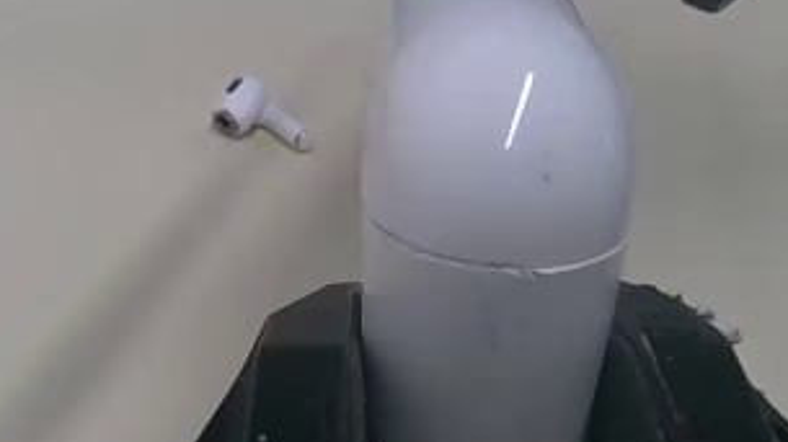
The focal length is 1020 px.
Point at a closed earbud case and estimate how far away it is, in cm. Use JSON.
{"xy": [492, 257], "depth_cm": 7.0}
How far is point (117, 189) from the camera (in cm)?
24.1
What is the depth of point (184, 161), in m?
0.255
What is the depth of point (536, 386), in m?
0.075
